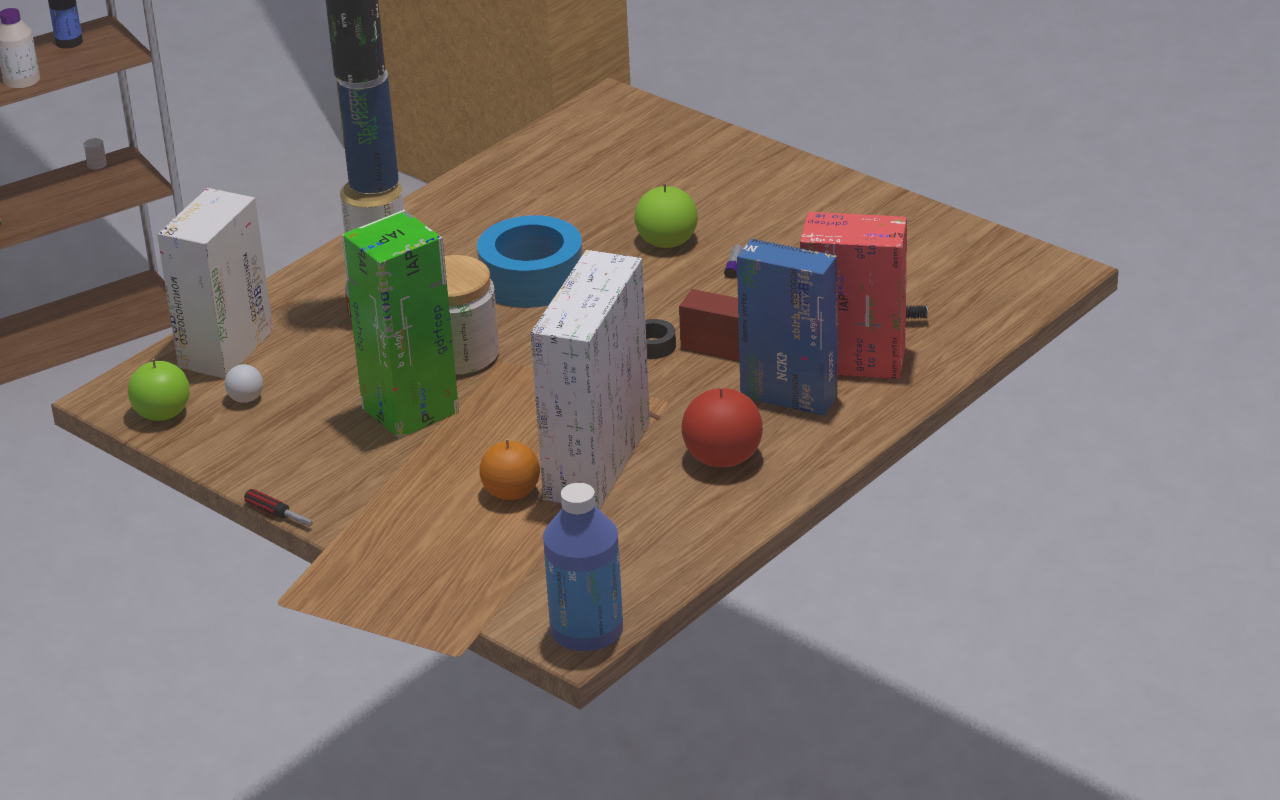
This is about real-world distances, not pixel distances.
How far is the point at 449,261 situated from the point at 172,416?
33.0 centimetres

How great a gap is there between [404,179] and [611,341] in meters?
2.350

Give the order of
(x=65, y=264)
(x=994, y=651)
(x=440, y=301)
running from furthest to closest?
(x=65, y=264), (x=994, y=651), (x=440, y=301)

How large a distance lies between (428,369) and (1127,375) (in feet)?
6.029

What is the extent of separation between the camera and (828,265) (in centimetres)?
283.1

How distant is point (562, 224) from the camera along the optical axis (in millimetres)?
3155

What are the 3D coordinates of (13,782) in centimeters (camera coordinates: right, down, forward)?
(-83.0, 50.7, 378.1)

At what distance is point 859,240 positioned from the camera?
2.886m

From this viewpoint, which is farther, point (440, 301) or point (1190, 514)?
point (1190, 514)

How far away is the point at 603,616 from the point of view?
8.551 ft

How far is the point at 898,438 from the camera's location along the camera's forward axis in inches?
113.39

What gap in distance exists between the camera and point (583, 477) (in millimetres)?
2783

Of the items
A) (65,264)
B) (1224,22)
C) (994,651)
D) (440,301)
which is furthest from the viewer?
(1224,22)

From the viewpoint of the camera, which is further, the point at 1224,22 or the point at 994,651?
the point at 1224,22

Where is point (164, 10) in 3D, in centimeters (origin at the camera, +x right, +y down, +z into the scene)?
(-93.8, -76.8, 563.1)

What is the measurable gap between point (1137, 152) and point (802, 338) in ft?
7.512

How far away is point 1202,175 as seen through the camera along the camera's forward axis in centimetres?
494.4

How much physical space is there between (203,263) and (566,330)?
0.452 metres

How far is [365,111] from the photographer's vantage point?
2.948 m

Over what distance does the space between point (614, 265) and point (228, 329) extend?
0.459 meters

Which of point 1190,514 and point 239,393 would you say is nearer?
point 239,393

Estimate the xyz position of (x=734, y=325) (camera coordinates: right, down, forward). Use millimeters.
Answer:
(99, -78, 2981)

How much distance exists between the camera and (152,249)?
479.4 cm
